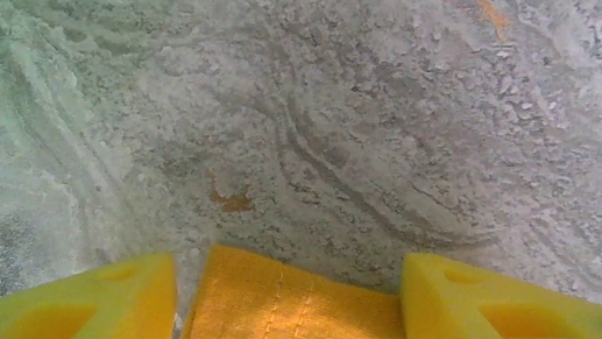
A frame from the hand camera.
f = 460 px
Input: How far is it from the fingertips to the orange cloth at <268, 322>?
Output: The fingertips are 1.3 cm from the orange cloth at <268, 322>.
